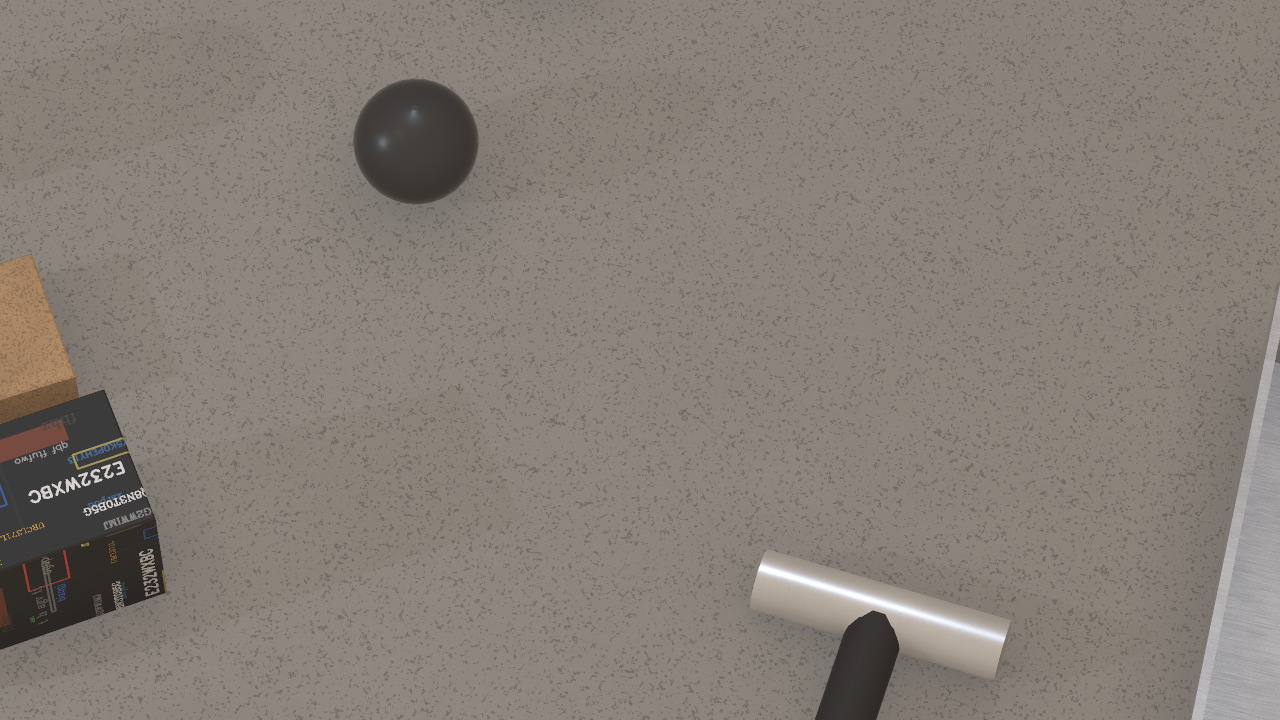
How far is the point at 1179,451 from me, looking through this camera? 7.0 ft
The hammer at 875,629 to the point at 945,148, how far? 0.9 ft
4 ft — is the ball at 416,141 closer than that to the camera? no
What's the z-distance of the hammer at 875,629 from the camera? 6.8 ft
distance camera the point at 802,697 6.8 ft
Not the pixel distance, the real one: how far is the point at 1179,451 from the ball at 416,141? 1.2 ft
